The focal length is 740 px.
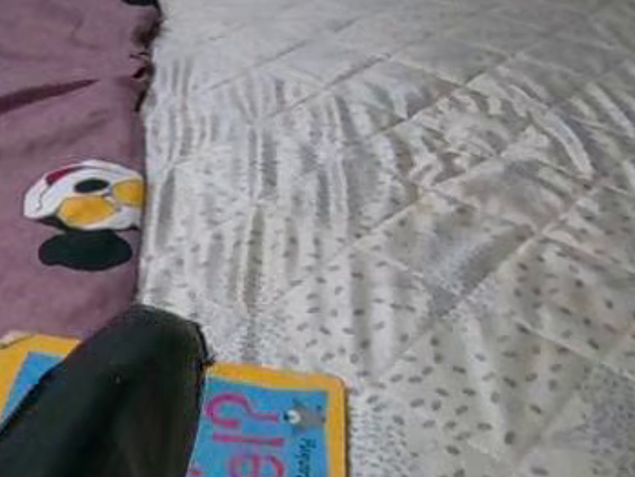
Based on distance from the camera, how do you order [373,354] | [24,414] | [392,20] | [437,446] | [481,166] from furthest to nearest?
[392,20], [481,166], [373,354], [437,446], [24,414]

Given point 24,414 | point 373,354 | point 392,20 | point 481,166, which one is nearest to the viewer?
point 24,414

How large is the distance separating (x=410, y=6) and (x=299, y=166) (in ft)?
1.30

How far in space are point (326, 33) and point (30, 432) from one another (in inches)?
32.01

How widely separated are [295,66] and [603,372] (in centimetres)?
47.8

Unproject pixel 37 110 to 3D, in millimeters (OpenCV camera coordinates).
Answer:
(-231, -105, 648)

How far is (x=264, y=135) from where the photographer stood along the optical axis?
0.66 metres

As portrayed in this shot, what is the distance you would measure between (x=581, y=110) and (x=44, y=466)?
693 millimetres

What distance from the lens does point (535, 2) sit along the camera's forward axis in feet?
3.02

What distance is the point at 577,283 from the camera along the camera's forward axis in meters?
0.48

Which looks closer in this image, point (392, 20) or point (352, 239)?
point (352, 239)

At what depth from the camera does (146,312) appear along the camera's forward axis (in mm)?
91

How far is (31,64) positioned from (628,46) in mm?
623

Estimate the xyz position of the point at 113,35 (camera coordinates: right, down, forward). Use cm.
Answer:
(-20.4, -20.4, 78.8)

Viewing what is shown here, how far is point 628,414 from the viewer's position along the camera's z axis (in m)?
0.39

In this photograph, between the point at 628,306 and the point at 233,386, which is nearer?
the point at 233,386

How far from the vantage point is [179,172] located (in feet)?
2.01

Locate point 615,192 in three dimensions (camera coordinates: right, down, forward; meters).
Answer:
(0.236, -0.037, 0.570)

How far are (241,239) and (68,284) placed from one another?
122 millimetres

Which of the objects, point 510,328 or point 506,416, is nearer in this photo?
point 506,416

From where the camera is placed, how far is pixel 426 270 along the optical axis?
497mm

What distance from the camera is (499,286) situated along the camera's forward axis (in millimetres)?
479

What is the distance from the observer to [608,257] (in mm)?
501
